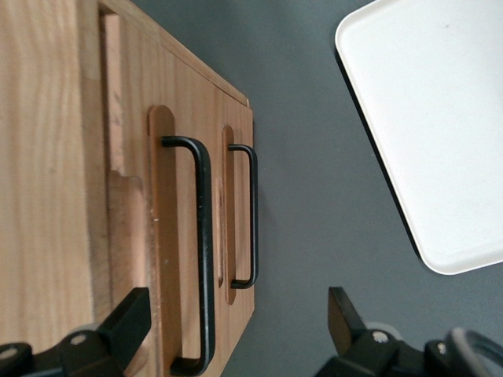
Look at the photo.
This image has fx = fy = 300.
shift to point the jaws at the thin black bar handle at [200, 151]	2.7 centimetres to the left / 7.2 centimetres up
